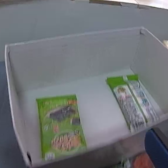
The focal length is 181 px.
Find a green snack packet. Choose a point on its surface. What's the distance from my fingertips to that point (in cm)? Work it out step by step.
Where the fingertips would meet: pixel (71, 123), depth: about 13.1 cm
Green snack packet: pixel (60, 126), depth: about 29.9 cm
Ahead = object depth - fingertip depth = 29.9 - 13.1 = 16.8 cm
Right of the fingertips: about -2.0 cm
Down from the fingertips: about 5.0 cm
Straight-line distance = sqrt(ahead^2 + right^2 + down^2) = sqrt(16.8^2 + (-2.0)^2 + 5.0^2) = 17.6 cm
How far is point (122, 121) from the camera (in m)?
0.327
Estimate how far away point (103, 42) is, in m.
0.351
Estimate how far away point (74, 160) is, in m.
0.174
